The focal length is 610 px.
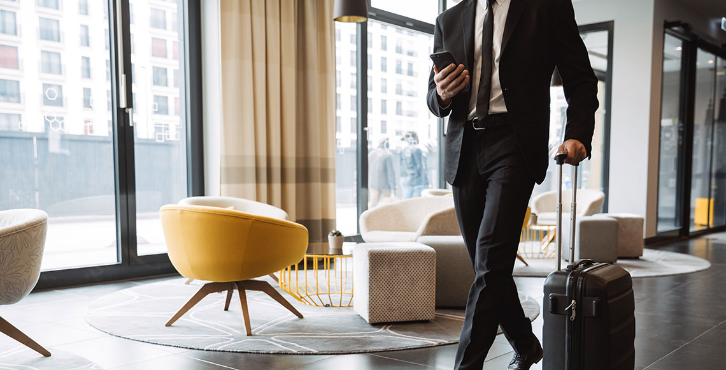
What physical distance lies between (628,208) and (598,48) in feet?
6.76

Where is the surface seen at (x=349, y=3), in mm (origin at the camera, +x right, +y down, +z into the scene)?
(-91, -1204, 4031)

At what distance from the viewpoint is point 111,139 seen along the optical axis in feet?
14.9

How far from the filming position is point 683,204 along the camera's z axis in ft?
27.3

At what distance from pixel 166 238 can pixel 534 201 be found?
16.0ft

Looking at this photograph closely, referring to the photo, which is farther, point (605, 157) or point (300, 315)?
point (605, 157)

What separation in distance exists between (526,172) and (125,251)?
3.60m

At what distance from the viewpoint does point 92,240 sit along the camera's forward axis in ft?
14.7

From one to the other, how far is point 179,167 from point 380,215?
176cm

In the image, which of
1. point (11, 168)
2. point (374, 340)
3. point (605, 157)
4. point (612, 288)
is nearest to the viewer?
point (612, 288)

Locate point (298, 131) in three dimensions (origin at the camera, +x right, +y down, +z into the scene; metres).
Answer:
(-0.57, -0.48, 5.36)

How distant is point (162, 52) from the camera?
486 centimetres

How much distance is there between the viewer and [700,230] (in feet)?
29.3

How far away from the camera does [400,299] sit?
3.09 m

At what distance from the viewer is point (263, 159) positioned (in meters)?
4.96

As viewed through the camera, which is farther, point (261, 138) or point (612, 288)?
point (261, 138)

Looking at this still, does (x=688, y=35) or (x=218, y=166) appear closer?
(x=218, y=166)

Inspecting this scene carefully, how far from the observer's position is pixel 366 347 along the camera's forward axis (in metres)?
2.67

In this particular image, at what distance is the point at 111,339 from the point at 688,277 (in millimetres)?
4236

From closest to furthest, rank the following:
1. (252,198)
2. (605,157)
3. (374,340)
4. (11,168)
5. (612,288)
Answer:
(612,288), (374,340), (11,168), (252,198), (605,157)

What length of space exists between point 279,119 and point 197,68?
2.57 feet

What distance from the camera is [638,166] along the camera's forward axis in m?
7.21

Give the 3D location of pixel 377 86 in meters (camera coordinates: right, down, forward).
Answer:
(0.17, -1.09, 6.71)
